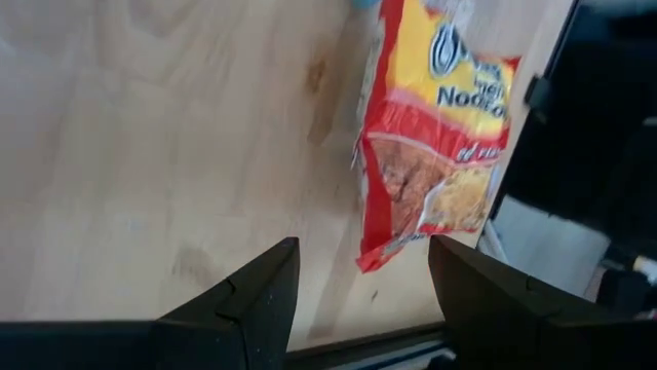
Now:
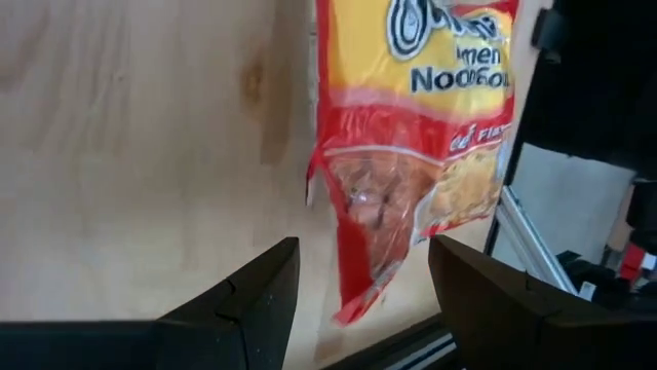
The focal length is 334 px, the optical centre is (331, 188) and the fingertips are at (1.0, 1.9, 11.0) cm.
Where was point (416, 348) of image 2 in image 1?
[396, 348]
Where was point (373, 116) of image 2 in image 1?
[407, 114]
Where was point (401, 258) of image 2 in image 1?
[410, 233]
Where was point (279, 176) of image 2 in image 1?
[317, 157]
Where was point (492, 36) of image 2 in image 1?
[497, 80]
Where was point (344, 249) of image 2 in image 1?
[370, 210]
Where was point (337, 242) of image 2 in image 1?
[366, 203]
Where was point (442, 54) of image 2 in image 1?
[463, 80]
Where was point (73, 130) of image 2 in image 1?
[189, 80]
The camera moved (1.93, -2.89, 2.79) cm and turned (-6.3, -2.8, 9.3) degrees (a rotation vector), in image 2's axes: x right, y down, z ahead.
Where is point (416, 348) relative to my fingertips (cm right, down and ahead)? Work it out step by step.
Same point in image 1: (396, 348)
Lens distortion: small
Without the rotation = (396, 348) rotated by (6.3, 2.8, -9.3) degrees = (431, 293)
Shift in y = 293 − 348 = -55 px
Pixels from centre = 293 − 188 = 105 px
Depth = (focal length × move down − pixels from centre × move ahead) / shift = (334 × (-2.89) − 105 × 2.79) / (-55) = (-965.26 − 292.95) / (-55) = -1258.21 / (-55) = 22.9 cm
Right of the camera = (x − centre x) × depth / focal length = (416 − 331) × 22.9 / 334 = 5.8 cm
Down from the camera = (y − centre y) × depth / focal length = (348 − 188) × 22.9 / 334 = 11.0 cm
Offset = (right, down, depth) − fingertips = (5.8, 11.0, 22.9) − (1.0, 1.9, 11.0) = (4.8, 9.1, 11.9) cm
Is that point where the fingertips would close? no
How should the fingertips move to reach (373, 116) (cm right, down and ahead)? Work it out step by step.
Same point in image 1: (407, 114)
Lens distortion: small
Without the rotation = (407, 114) rotated by (6.3, 2.8, -9.3) degrees = (410, 60)
Shift in y = 60 − 116 = -56 px
Pixels from centre = 60 − 188 = -128 px
Depth = (focal length × move down − pixels from centre × move ahead) / shift = (334 × (-2.89) − (-128) × 2.79) / (-56) = (-965.26 − (-357.12)) / (-56) = -608.14 / (-56) = 10.9 cm
Right of the camera = (x − centre x) × depth / focal length = (373 − 331) × 10.9 / 334 = 1.4 cm
Down from the camera = (y − centre y) × depth / focal length = (116 − 188) × 10.9 / 334 = -2.3 cm
Offset = (right, down, depth) − fingertips = (1.4, -2.3, 10.9) − (1.0, 1.9, 11.0) = (0.4, -4.2, -0.1) cm
Is that point where the fingertips would close? no
